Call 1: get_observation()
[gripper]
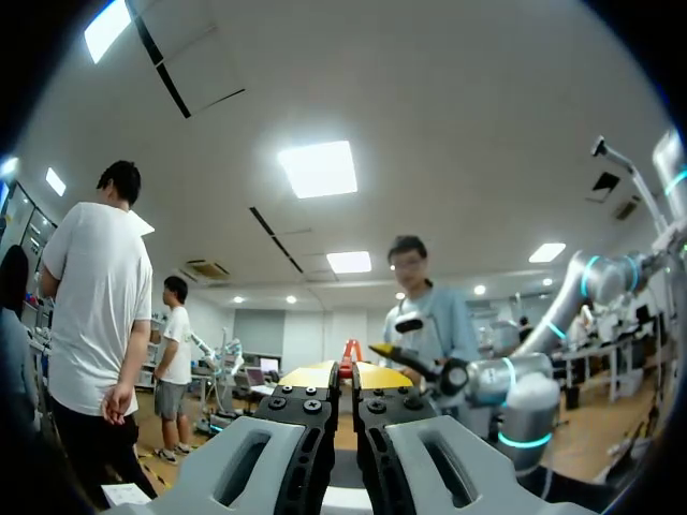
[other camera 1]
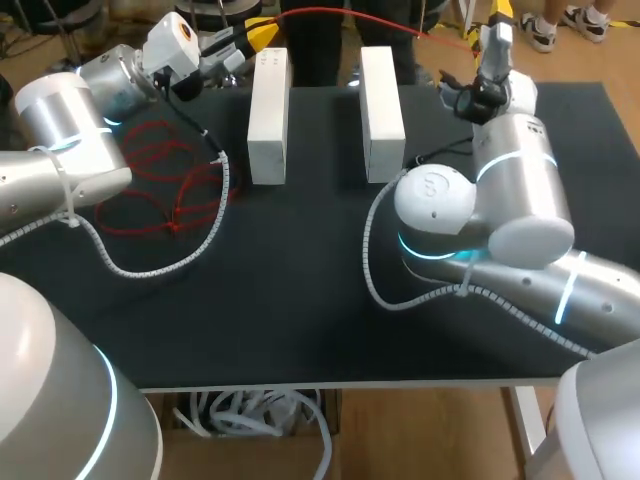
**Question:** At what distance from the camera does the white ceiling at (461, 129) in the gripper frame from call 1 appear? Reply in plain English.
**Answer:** The depth is 4.6 feet.

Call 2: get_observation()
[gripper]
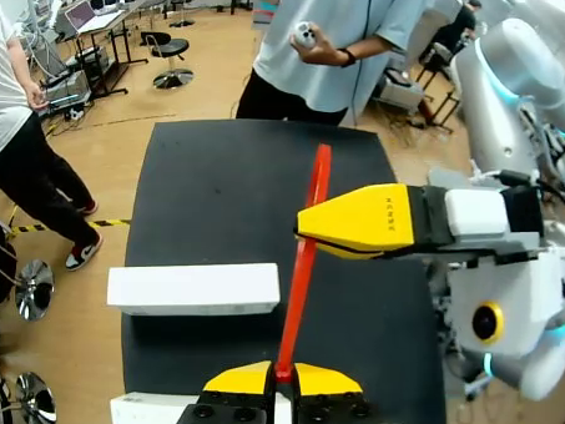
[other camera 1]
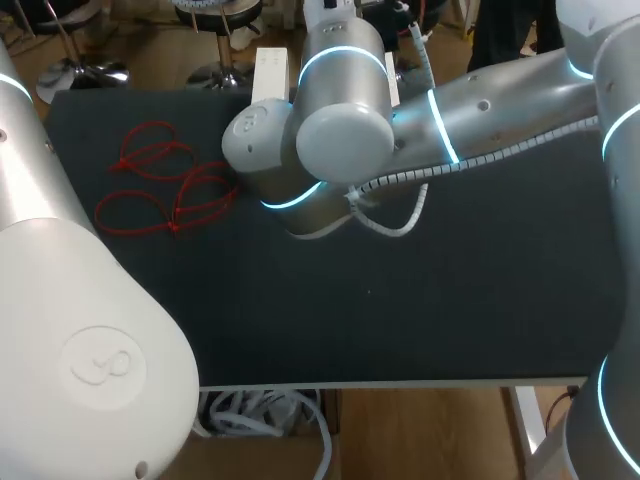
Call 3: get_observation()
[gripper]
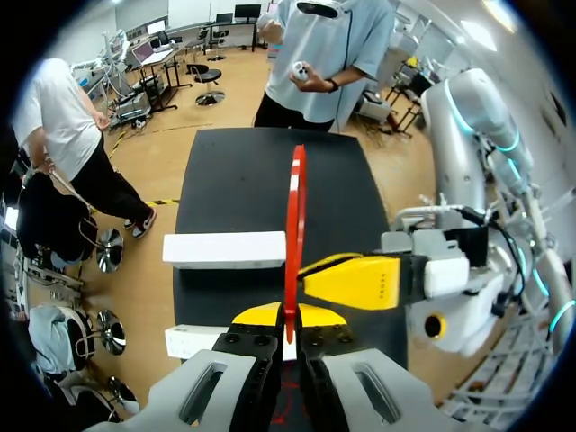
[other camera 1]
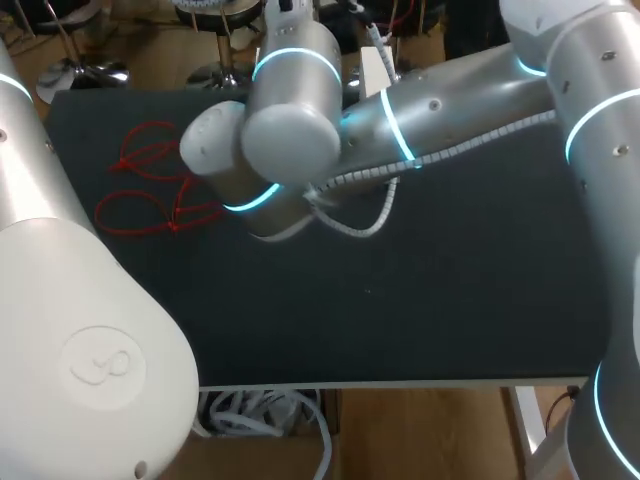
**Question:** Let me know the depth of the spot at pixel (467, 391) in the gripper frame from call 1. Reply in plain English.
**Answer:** Its depth is about 1.0 feet.

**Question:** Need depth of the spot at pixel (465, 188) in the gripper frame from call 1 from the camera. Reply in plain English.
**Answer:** Depth: 6.6 feet.

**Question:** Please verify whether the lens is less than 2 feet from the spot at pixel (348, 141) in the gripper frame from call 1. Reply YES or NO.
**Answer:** NO

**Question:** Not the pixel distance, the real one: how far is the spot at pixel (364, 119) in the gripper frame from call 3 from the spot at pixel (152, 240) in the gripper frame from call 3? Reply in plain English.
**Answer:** Around 9.0 feet.

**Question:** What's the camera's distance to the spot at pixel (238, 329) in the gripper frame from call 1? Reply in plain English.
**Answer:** About 17.9 feet from the camera.

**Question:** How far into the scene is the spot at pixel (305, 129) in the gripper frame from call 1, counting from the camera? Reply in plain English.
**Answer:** Maybe 4.9 feet.

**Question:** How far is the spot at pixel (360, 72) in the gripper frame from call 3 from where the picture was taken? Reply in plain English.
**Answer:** I'd say 1.6 feet.

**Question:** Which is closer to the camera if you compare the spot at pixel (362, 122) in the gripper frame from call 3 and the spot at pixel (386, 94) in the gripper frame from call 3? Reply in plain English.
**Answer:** That's the spot at pixel (362, 122) in the gripper frame from call 3.

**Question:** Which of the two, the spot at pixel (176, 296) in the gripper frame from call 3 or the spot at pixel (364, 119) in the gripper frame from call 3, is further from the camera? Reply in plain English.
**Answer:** Probably the spot at pixel (364, 119) in the gripper frame from call 3.

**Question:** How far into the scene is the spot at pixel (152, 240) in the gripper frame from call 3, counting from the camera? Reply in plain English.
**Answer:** 3.7 feet.

